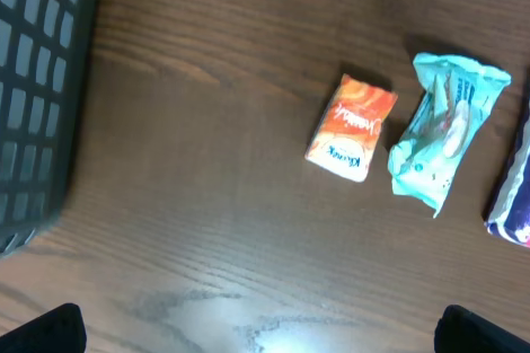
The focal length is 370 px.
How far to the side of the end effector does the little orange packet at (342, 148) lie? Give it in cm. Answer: 6.5 centimeters right
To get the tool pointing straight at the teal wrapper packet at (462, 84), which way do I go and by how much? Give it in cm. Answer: 15.2 centimeters right / 2.8 centimeters up
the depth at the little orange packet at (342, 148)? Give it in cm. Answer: around 28.6 centimeters
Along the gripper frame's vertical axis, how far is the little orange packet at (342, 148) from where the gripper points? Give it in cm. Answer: 2.0 centimeters down
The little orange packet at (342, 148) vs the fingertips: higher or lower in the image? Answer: higher
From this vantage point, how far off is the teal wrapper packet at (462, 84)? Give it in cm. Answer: around 27.1 centimeters
